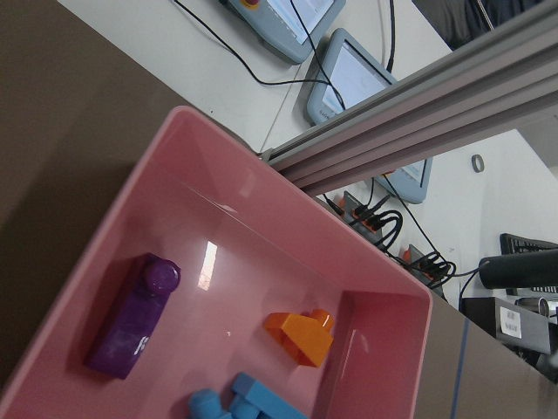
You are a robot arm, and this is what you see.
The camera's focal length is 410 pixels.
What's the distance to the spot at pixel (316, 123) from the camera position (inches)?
about 25.4 in
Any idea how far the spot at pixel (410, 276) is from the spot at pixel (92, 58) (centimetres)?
about 37.1 cm
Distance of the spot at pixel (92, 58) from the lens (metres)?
about 0.371 m
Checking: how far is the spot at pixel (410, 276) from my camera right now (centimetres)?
about 41.7 cm
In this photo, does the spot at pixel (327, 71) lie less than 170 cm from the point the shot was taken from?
yep
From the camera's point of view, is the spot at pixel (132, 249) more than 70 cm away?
nope
